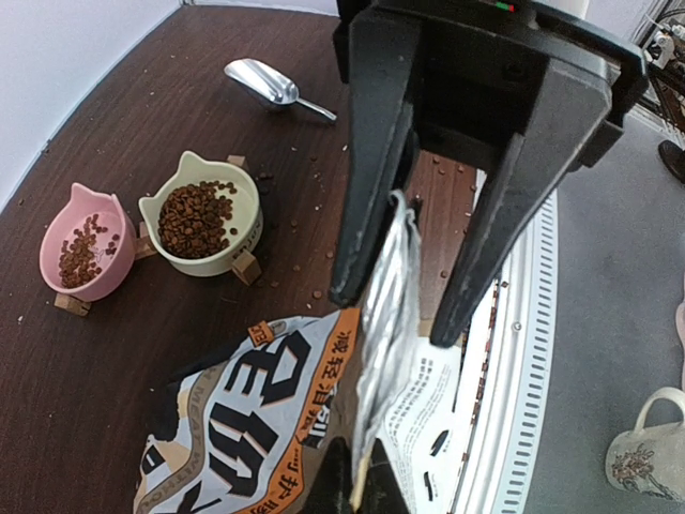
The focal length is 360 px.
In the depth comparison of pixel (117, 151) and pixel (401, 20), the closer one is pixel (401, 20).
Looking at pixel (300, 485) and pixel (596, 327), what sits nearer the lens is pixel (300, 485).
Seen from the camera, pixel (311, 423) lies at a depth of 5.3 inches.
The distance from the camera to pixel (253, 245) is 14.8 inches.
In this image, the depth of pixel (423, 54) is roughly 3.5 inches.
The direct distance between pixel (253, 245) and pixel (311, 423) works out to 10.6 inches.
